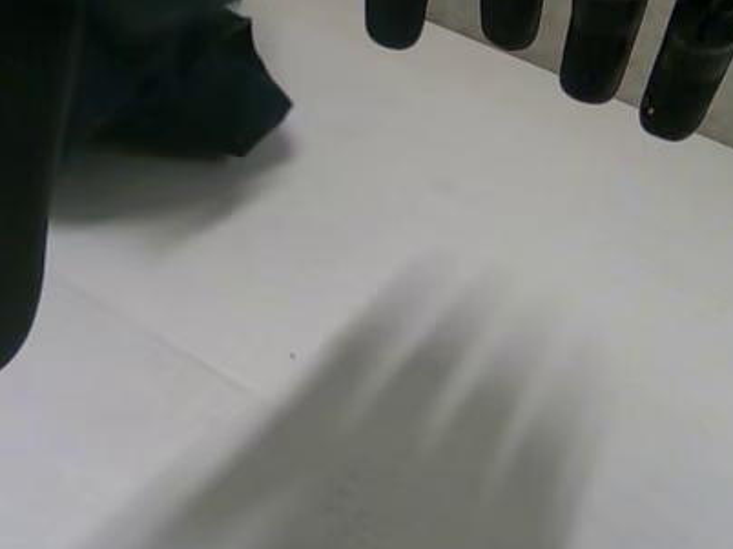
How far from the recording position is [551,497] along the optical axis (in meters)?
0.357

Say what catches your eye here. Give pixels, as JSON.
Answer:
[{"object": "shorts", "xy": [186, 73]}]

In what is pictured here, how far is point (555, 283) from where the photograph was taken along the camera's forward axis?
18.08 inches

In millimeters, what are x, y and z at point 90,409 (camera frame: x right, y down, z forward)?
(-129, 63, 335)

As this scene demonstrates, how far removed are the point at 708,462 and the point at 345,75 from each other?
1.249ft

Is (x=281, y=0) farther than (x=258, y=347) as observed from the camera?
Yes

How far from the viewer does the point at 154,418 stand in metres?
0.339

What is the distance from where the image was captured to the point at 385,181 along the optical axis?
492 millimetres

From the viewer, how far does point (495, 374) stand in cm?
40.1

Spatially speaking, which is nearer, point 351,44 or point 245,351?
point 245,351

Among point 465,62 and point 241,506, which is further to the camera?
point 465,62

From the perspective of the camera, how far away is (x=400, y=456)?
0.354 metres

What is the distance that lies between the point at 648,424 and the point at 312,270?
0.210 m

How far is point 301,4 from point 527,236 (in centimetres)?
32.3

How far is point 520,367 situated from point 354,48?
1.097 feet

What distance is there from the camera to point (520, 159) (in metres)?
0.544

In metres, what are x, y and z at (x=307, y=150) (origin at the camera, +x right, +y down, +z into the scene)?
(-0.040, -0.085, 0.496)

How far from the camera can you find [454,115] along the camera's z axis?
22.42 inches
